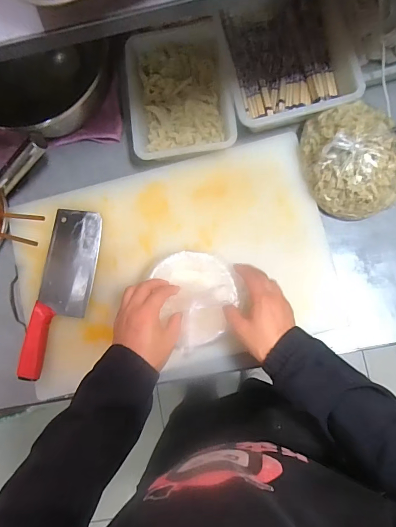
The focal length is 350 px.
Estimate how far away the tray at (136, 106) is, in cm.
63.0
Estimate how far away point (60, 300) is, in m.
0.61
